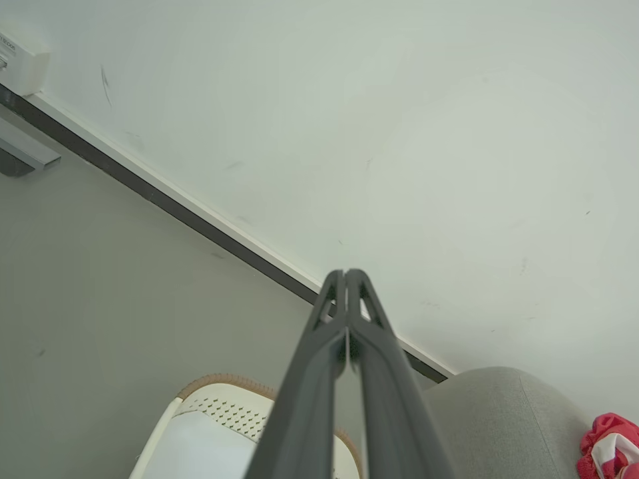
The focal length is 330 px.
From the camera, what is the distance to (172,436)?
16.18 inches

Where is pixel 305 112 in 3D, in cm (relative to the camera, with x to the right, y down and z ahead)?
(-2.3, -23.0, 59.8)

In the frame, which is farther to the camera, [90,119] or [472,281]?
[472,281]

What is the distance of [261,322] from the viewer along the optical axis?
2.344ft

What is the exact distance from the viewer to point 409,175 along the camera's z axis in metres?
0.634

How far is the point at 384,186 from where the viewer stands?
0.652 metres

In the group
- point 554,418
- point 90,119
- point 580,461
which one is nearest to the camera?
point 580,461

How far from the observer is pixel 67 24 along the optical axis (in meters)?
0.568

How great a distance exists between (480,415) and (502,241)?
1.184 ft

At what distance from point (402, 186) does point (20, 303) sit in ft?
2.140

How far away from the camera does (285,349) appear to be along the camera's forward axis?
0.705m

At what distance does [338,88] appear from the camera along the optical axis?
569 mm

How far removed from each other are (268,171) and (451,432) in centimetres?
61.3

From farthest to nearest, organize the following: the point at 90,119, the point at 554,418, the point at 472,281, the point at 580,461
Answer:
the point at 472,281 → the point at 90,119 → the point at 554,418 → the point at 580,461

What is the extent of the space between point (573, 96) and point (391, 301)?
559mm

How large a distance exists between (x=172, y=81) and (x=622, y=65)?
0.763 meters

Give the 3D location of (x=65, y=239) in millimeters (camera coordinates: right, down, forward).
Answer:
(-436, 0, 568)

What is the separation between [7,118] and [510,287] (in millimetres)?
1108

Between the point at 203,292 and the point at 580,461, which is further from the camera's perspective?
the point at 203,292

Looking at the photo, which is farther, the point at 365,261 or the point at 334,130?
the point at 365,261

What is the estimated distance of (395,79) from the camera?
549mm

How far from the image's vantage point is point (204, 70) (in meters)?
0.582

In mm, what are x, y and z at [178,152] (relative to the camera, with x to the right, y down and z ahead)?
(-282, -175, 672)
